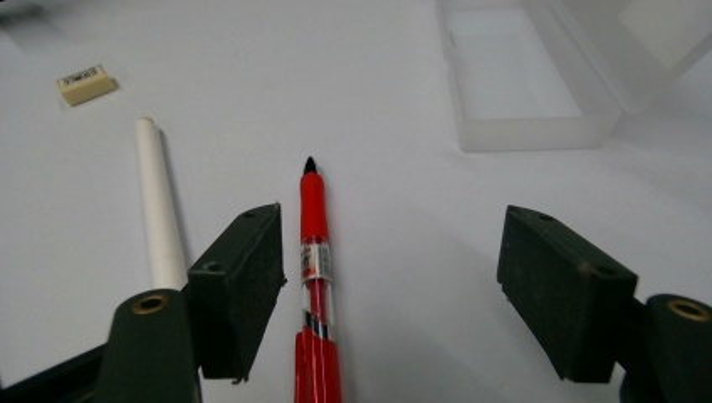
1. Is the red pen located at 314,252 more distant from the camera than 70 mm?
yes
2. please estimate depth for the white stick located at 158,202
173 mm
3. The spot at 123,316 nearer to the lens than the small beige eraser located at 86,86?
yes
4. Determine whether the spot at 126,121 is positioned farther from the camera than the spot at 353,286.
yes
